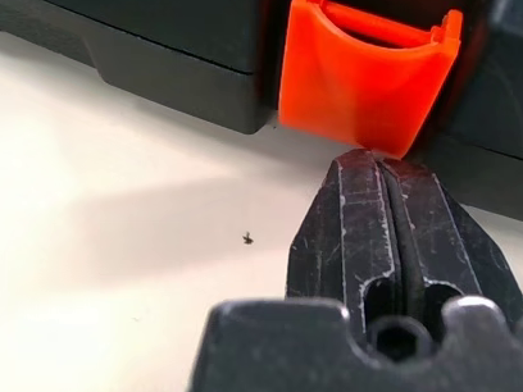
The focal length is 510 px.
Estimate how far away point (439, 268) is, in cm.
6.3
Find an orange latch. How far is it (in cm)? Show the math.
Location: (368, 74)
Edges: (284, 41), (441, 90)
Apparent size = √((441 − 284)² + (90 − 41)²) = 164 px
Physical size ≈ 2.5 cm
Depth = focal length × physical size ÷ apparent size = 510 × 2.5 ÷ 164 = 7.8 cm
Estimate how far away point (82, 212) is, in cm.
10.9
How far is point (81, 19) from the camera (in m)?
0.091
